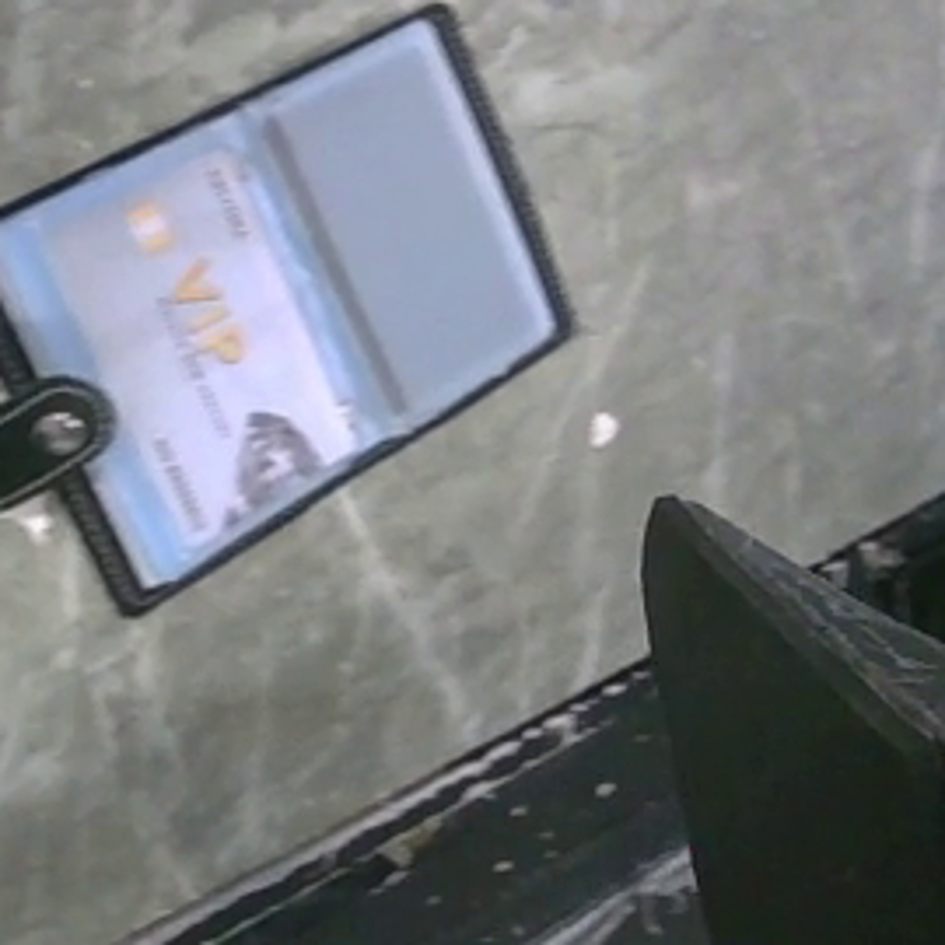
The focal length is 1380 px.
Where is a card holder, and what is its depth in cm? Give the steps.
Location: (267, 295)
Endpoints: (161, 135), (330, 489)
Span in pixels = sqrt((330 - 161)^2 + (489 - 135)^2) = 392 px
Physical span: about 10.0 cm
Distance from the camera = focal length * physical span / span in pixels = 1380 * 10.0 / 392 = 35.2 cm
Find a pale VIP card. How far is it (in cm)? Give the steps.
Location: (166, 271)
Endpoints: (134, 188), (269, 511)
Span in pixels = sqrt((269 - 134)^2 + (511 - 188)^2) = 350 px
Physical span: about 8.7 cm
Distance from the camera = focal length * physical span / span in pixels = 1380 * 8.7 / 350 = 34.3 cm
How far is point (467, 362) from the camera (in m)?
0.38
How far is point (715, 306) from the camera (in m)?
0.43
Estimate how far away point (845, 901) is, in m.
0.09
